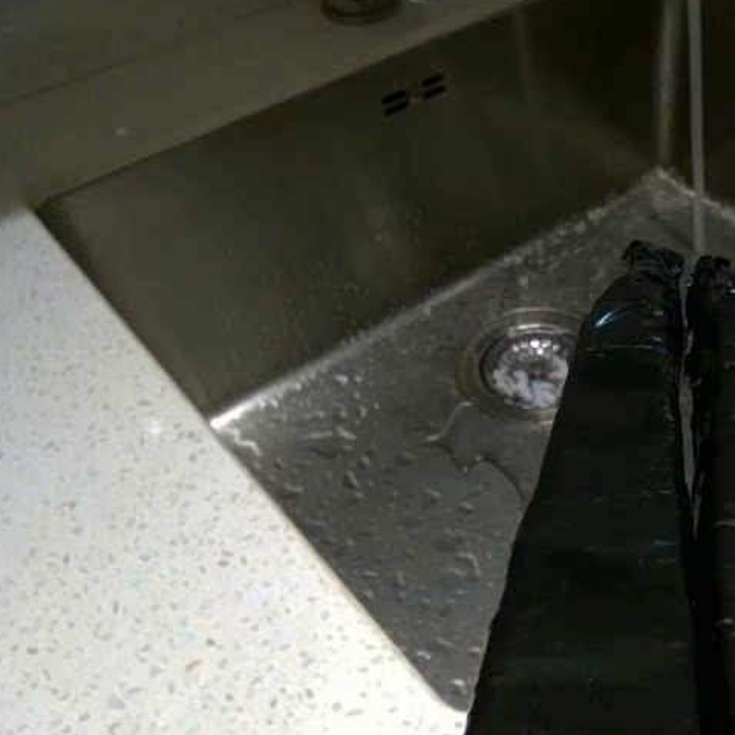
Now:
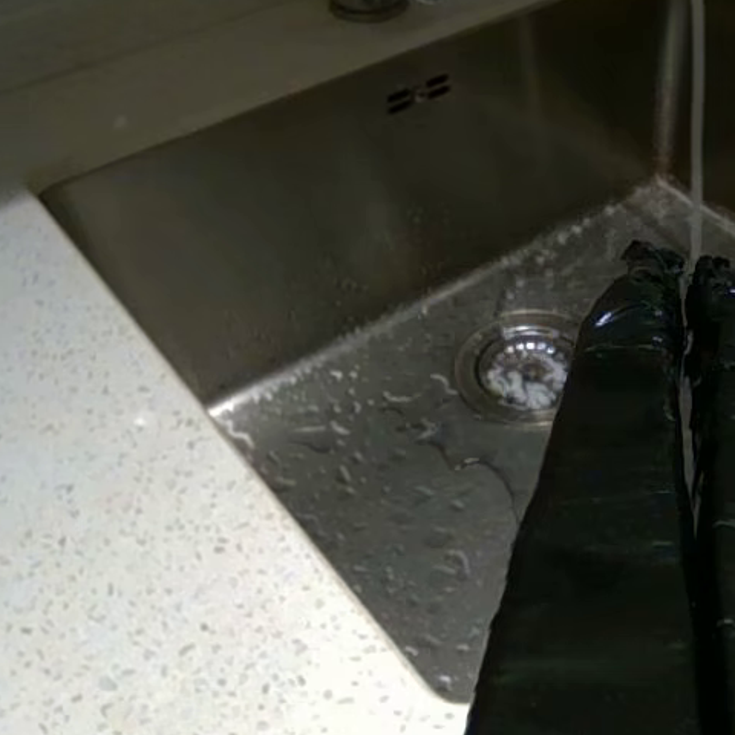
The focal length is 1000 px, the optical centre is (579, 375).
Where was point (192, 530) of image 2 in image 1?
[196, 544]
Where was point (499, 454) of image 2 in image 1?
[508, 453]
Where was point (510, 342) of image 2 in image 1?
[515, 340]
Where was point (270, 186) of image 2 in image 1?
[267, 192]
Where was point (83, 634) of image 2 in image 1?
[89, 653]
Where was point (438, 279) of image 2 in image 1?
[440, 280]
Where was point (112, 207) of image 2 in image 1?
[109, 219]
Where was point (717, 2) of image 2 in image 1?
out of view
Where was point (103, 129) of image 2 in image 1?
[97, 141]
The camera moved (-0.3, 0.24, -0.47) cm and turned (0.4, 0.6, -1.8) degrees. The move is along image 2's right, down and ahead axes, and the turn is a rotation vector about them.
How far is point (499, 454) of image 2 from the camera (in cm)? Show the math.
In image 1: (508, 453)
Lens distortion: small
Without the rotation = (508, 453) rotated by (-0.4, -0.6, 1.8) degrees = (495, 458)
Shift in x = 495 − 499 = -4 px, too small to triangulate
Estimated depth ≈ 68.8 cm
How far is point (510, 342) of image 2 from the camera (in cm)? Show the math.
In image 1: (515, 340)
Lens distortion: small
Without the rotation = (515, 340) rotated by (-0.4, -0.6, 1.8) degrees = (506, 345)
Shift in x = 506 − 510 = -4 px, too small to triangulate
Estimated depth ≈ 76.1 cm
